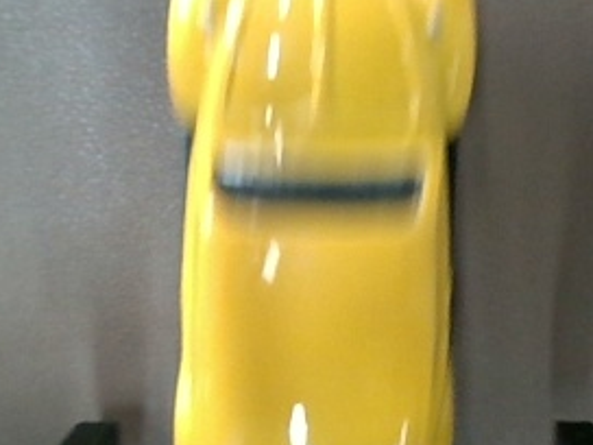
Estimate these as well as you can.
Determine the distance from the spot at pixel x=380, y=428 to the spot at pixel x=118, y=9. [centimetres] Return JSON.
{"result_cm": 8.0}
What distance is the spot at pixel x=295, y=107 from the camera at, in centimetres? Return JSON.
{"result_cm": 11.8}
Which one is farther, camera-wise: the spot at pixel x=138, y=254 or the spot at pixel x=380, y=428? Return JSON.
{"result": "spot at pixel x=138, y=254"}
